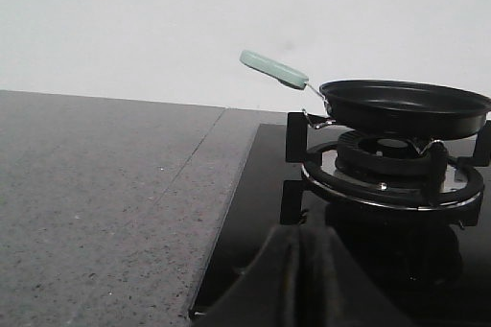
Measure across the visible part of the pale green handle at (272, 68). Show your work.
Actual span ~ 6.2 cm
Endpoints: (241, 55), (308, 85)
Apparent span = sqrt((308 - 241)**2 + (85 - 55)**2) = 73 px
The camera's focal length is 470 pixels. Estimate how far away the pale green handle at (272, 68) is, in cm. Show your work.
Distance from the camera = focal length * actual span / apparent span = 470 * 6.2 / 73 = 39.9 cm
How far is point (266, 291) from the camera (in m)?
0.085
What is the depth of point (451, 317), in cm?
26.8
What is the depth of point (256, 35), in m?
0.710
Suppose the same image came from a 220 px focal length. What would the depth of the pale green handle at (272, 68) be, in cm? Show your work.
Distance from the camera = focal length * actual span / apparent span = 220 * 6.2 / 73 = 18.7 cm
